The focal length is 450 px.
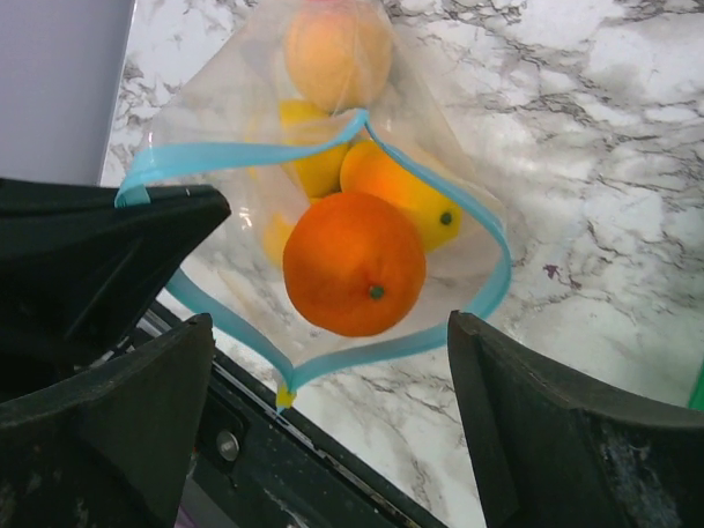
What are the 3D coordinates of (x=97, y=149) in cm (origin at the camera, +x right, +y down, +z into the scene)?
(-34.0, -15.3, 59.9)

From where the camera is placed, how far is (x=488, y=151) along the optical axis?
1.017 ft

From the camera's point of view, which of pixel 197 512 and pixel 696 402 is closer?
pixel 696 402

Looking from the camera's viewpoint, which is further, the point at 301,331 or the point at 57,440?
the point at 301,331

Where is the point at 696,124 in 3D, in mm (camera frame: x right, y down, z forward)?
(191, -78, 249)

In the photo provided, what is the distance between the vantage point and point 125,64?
0.523 m

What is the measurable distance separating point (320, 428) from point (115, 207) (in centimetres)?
29.5

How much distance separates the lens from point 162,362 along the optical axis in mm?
106

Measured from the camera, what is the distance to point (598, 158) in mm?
275

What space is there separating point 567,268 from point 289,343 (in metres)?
0.241

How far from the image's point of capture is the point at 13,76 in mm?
496

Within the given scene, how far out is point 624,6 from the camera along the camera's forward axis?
264 mm

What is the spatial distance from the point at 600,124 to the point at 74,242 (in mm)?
284

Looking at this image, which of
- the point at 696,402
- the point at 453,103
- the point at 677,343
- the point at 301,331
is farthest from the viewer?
the point at 301,331

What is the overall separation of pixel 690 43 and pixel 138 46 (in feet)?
1.692

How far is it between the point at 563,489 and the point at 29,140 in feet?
2.136

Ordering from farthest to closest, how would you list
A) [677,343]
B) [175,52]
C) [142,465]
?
[175,52] > [677,343] > [142,465]

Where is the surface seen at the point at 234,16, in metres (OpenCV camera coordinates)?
(-0.112, -0.235, 0.426)

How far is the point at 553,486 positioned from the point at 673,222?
0.246 metres

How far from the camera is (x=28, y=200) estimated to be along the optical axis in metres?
0.149

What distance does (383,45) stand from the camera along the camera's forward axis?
30.6 cm

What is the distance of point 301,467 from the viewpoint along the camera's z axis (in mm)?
415

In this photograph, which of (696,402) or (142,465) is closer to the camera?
(142,465)
